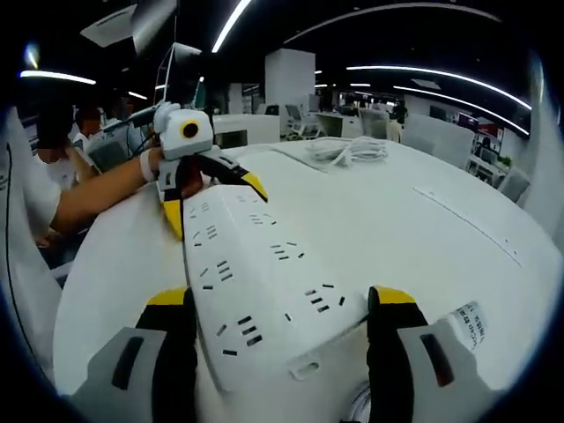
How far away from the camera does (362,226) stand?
201 millimetres

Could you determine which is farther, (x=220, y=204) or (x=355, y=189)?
(x=355, y=189)

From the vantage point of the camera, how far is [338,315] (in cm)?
8.5

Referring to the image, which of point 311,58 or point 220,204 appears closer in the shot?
point 220,204

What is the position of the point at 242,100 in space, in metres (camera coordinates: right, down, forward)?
(-1.048, -2.998, 4.340)

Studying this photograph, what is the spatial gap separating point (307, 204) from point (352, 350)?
0.608ft

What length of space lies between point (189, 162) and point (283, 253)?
7.93 inches

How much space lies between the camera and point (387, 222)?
208mm

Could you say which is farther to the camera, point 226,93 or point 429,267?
point 226,93

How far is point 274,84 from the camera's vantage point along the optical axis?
12.151 feet

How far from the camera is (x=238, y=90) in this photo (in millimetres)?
4190

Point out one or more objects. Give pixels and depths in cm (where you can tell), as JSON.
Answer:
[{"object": "printed label", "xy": [467, 322]}, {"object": "strip", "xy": [256, 264], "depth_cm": 11.1}, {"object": "thin flat bar", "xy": [471, 219]}]

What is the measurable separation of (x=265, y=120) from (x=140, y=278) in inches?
80.46

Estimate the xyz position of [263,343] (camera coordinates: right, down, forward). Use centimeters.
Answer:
(-0.9, 6.5, 7.4)

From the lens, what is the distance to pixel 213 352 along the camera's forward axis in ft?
0.243

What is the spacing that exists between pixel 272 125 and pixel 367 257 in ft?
6.746

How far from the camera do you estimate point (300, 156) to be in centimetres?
44.3

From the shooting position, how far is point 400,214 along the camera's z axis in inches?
8.76
